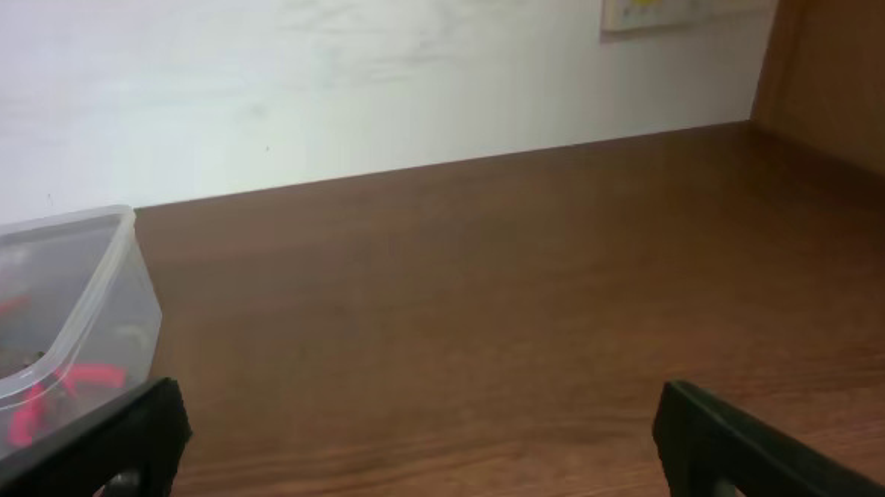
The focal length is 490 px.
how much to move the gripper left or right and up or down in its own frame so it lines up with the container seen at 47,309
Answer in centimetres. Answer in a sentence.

The sideways and vertical offset from the gripper's axis to the container seen at 47,309 is 29cm to the left and 15cm down.

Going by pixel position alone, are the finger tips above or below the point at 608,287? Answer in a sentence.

The finger tips appear below the point at 608,287 in the photo.

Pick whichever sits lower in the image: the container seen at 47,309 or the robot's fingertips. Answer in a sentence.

The robot's fingertips are lower in the image.

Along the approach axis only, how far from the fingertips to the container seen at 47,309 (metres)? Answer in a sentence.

The fingertips would draw level with the container seen at 47,309 after a forward move of 0.25m.

